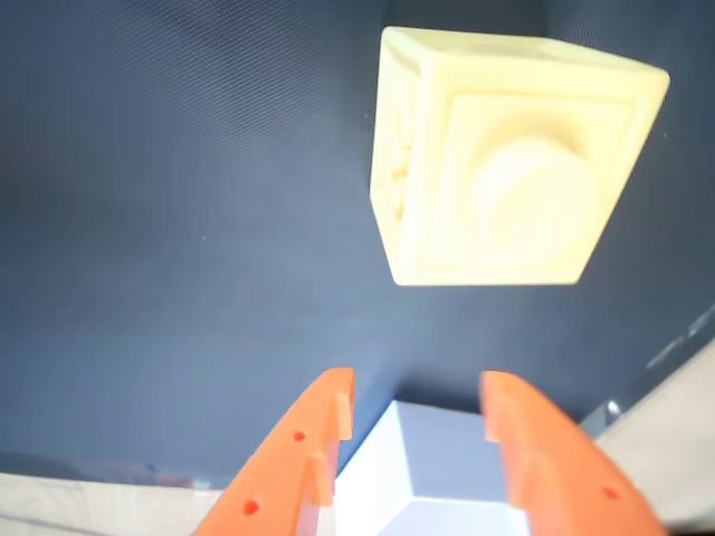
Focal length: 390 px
Depth estimate for the surface at column 58, row 381, please. (in millimetres)
217
Depth to the surface at column 620, row 80, please. (in millimetres)
91
How far does the surface at column 445, row 86 lie from the point of view of this shot? (in millimetres)
86
